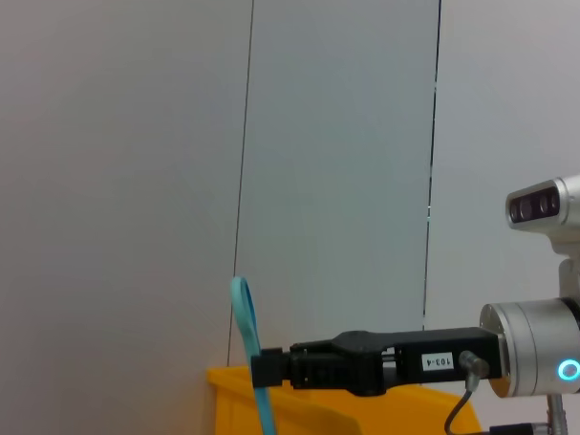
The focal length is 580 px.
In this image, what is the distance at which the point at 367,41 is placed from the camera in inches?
29.20

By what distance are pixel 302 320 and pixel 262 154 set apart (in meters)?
0.19

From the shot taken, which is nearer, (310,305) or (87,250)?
(87,250)

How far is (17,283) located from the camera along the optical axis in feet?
1.32

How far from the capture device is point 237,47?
564 millimetres

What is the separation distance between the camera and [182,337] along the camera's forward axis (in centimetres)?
51.4

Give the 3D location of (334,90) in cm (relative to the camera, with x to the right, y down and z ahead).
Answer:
(5.3, -15.0, 69.0)

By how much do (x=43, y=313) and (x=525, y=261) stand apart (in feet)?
2.04

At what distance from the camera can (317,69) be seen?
0.66 m

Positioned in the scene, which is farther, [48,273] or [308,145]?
[308,145]

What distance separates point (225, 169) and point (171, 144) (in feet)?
0.22

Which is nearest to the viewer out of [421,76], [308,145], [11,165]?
[11,165]

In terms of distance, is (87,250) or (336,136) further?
(336,136)

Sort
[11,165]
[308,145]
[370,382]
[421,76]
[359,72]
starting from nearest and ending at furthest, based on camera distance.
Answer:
[370,382]
[11,165]
[308,145]
[359,72]
[421,76]

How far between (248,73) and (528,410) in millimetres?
567

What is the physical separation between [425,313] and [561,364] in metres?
0.53

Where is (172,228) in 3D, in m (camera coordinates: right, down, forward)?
(-0.102, 0.009, 0.504)

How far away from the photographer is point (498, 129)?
82.8 centimetres

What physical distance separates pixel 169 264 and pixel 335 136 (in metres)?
0.28

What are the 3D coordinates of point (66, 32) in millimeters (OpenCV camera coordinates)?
(-163, -135, 427)

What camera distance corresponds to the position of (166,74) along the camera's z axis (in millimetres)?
498

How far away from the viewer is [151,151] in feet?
1.60

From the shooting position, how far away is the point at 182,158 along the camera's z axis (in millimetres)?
512
